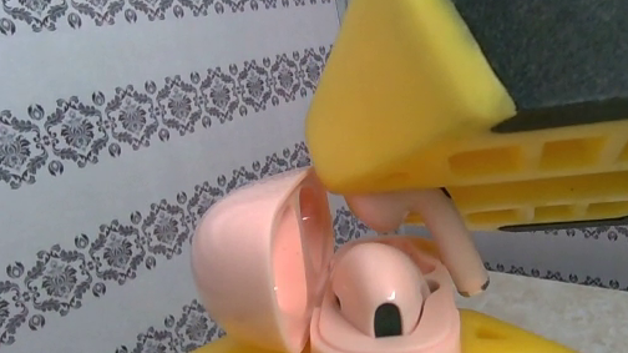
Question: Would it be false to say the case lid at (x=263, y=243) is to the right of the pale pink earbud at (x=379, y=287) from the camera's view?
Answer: yes

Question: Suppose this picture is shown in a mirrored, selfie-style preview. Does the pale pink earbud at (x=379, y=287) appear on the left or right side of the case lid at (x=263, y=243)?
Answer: left

